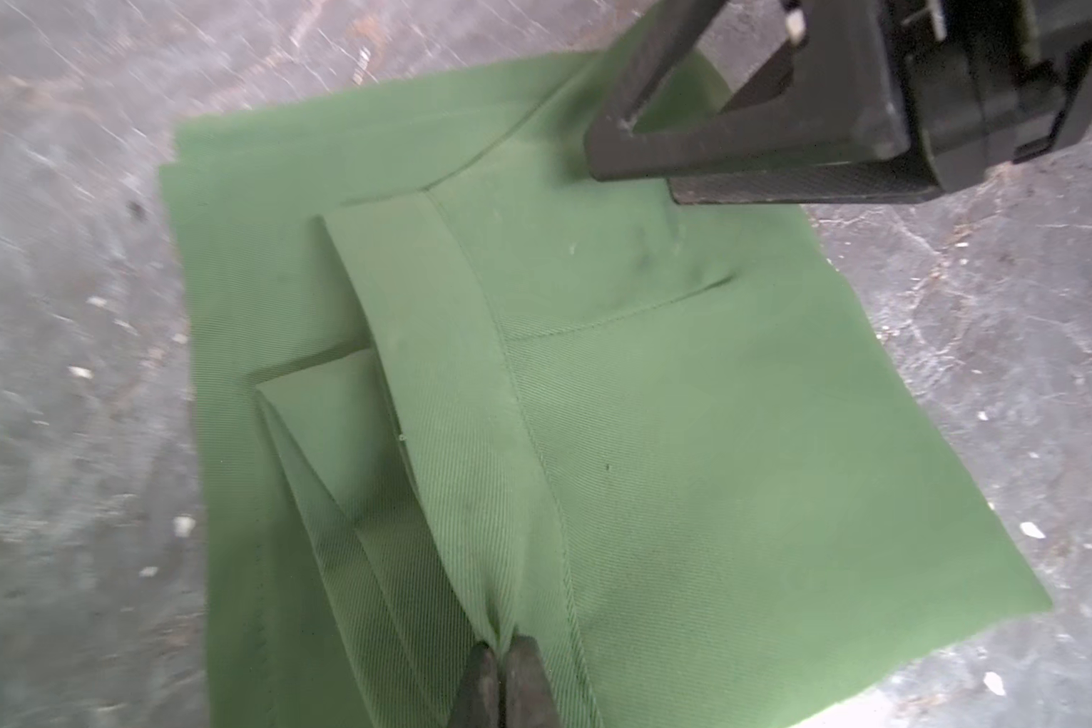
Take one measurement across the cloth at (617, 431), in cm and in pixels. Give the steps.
Actual size: about 24.3 cm
Edges: (207, 511), (898, 377)
Size in pixels = sqrt((898 - 207)^2 + (511 - 377)^2) = 704 px
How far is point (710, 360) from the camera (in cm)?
16.0
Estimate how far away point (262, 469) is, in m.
0.160
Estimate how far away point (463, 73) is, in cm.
21.0
